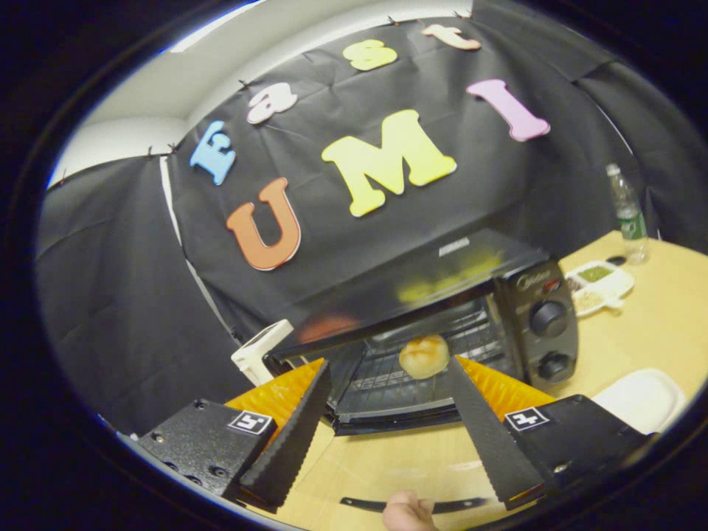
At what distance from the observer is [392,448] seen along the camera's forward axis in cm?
22.9

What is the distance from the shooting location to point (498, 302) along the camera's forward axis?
0.177m

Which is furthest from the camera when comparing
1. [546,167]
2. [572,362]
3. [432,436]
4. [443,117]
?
[443,117]

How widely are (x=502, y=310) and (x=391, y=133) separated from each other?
27.83 inches

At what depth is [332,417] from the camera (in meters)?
0.274

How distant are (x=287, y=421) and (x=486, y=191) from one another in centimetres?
71.7

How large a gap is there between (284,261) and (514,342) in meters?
0.768

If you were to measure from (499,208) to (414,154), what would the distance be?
31.7cm

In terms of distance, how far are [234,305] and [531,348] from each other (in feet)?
3.472

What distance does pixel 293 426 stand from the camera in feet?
0.244

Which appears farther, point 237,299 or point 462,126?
point 237,299

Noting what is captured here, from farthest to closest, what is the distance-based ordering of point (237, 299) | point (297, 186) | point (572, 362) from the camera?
point (237, 299), point (297, 186), point (572, 362)

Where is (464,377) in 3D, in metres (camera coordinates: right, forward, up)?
(0.060, 0.108, -0.073)

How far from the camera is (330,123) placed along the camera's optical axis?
68.9 cm

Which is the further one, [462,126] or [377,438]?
[462,126]

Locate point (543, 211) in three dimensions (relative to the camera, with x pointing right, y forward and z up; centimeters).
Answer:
(55.7, 51.5, 19.2)

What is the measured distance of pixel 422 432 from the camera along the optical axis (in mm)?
238

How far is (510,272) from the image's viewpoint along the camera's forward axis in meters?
0.165

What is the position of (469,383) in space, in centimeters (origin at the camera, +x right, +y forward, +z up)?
(5.9, 9.9, -7.1)

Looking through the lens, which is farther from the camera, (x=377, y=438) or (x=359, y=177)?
(x=359, y=177)

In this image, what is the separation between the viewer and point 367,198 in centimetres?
70.7

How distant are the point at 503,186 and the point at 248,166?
912mm

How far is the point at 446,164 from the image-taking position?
0.603 m
